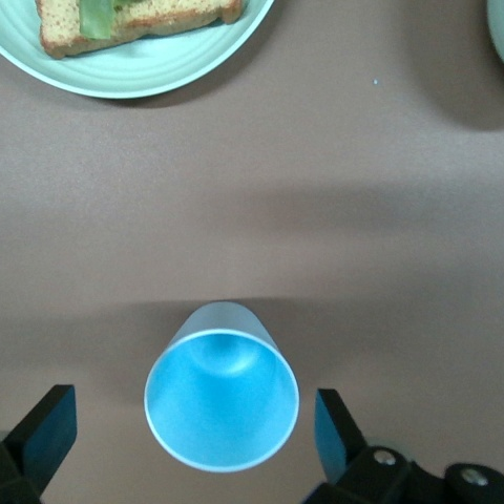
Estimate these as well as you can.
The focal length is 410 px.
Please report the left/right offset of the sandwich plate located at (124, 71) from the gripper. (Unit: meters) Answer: Close to 0.049 meters left.
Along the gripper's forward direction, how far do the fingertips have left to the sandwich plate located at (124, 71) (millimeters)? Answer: Approximately 97 millimeters.
